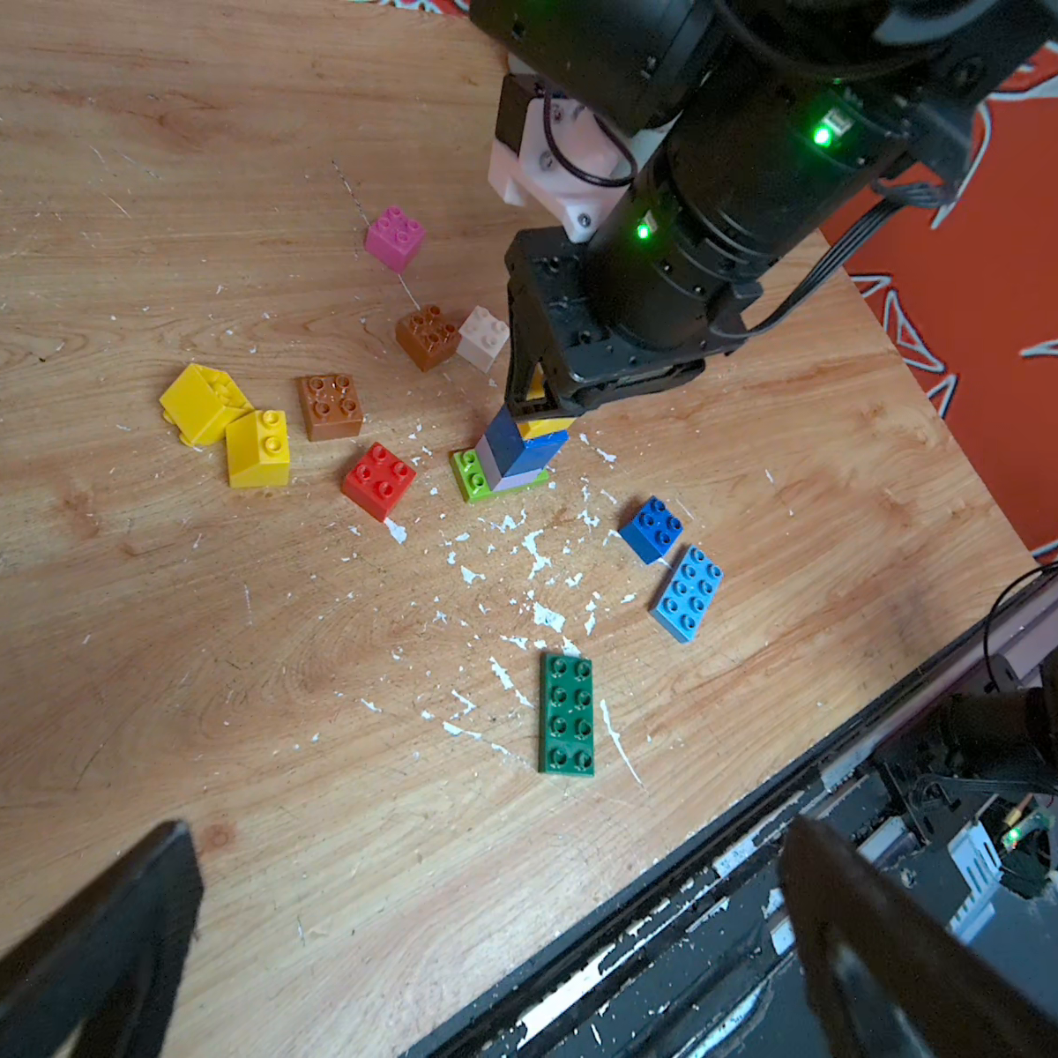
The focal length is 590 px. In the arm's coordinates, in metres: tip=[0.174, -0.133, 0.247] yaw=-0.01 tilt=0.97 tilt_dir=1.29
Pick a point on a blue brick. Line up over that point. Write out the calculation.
Blue brick: pixel (696, 582)
Spot straight below the gripper: (316, 826)
Gap right in the picture ~ 0.246 m
Gap up in the picture ~ 0.143 m
Picture right, in the arm's axes = (cos(yaw), sin(yaw)) = (cos(-0.01), sin(-0.01)) = (1.000, -0.010)
Picture up, in the arm's axes = (-sin(yaw), cos(yaw)) = (0.010, 1.000)
Move = gap right * picture right + gap up * picture up = 0.246 * (1.000, -0.010) + 0.143 * (0.010, 1.000) = (0.247, 0.141) m
Target = tip + move = (0.174, -0.133) + (0.247, 0.141) = (0.421, 0.008) m
Length of the move = sqrt(0.247**2 + 0.141**2) = 0.284 m
Lined up before moving (within 0.02 m)? 0.284 >= 0.02, so no
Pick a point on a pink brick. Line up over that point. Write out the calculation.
Pink brick: pixel (396, 233)
Spot straight below the gripper: (316, 826)
Gap right in the picture ~ 0.013 m
Gap up in the picture ~ 0.361 m
Picture right, in the arm's axes = (cos(yaw), sin(yaw)) = (cos(-0.01), sin(-0.01)) = (1.000, -0.010)
Picture up, in the arm's axes = (-sin(yaw), cos(yaw)) = (0.010, 1.000)
Move = gap right * picture right + gap up * picture up = 0.013 * (1.000, -0.010) + 0.361 * (0.010, 1.000) = (0.017, 0.361) m
Target = tip + move = (0.174, -0.133) + (0.017, 0.361) = (0.191, 0.228) m
Length of the move = sqrt(0.017**2 + 0.361**2) = 0.361 m
Lined up before moving (within 0.02 m)? 0.361 >= 0.02, so no
